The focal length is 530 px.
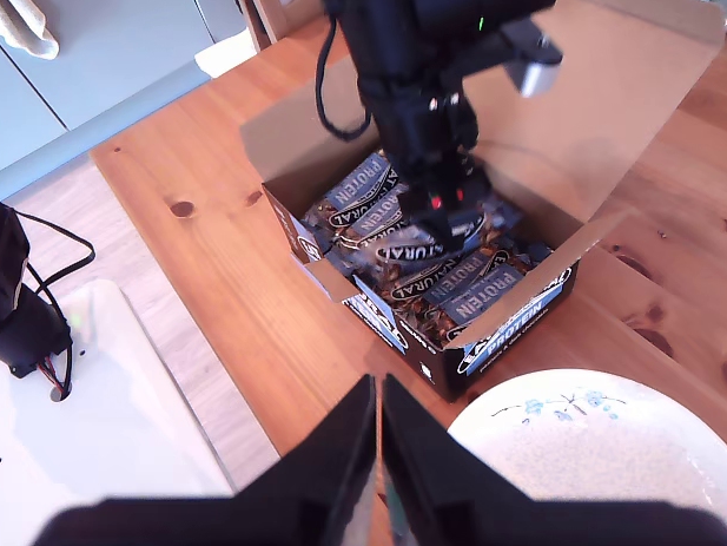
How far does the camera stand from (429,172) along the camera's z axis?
0.357 metres

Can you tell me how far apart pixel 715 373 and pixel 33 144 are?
2312 millimetres

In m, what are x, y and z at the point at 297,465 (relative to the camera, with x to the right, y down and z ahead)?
(-0.011, 0.031, 0.087)

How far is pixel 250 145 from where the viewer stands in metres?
0.470

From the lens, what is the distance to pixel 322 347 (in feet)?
1.529

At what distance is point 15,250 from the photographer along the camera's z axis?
42.4cm

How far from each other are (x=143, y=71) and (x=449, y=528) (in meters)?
2.394

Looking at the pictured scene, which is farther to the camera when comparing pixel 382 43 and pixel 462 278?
pixel 462 278

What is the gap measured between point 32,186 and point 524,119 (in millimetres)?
2231

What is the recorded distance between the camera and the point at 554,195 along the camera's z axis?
0.393 m

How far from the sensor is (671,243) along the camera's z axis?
1.495 feet

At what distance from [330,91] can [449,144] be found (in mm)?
192

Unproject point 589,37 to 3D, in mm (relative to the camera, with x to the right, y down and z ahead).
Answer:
(168, -175, 398)

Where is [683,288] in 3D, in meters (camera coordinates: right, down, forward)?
(0.258, 0.012, 0.429)

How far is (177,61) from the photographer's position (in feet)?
7.187

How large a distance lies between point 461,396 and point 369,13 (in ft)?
0.910

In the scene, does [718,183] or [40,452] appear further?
[718,183]

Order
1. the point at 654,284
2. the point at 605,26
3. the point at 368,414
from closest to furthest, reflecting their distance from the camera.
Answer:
the point at 368,414 → the point at 605,26 → the point at 654,284

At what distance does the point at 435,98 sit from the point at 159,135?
19.89 inches

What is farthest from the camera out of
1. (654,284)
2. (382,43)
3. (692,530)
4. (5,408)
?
(5,408)

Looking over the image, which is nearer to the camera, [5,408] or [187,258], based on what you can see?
[5,408]

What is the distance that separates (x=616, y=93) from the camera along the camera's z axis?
1.246ft

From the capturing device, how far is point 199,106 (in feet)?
2.409
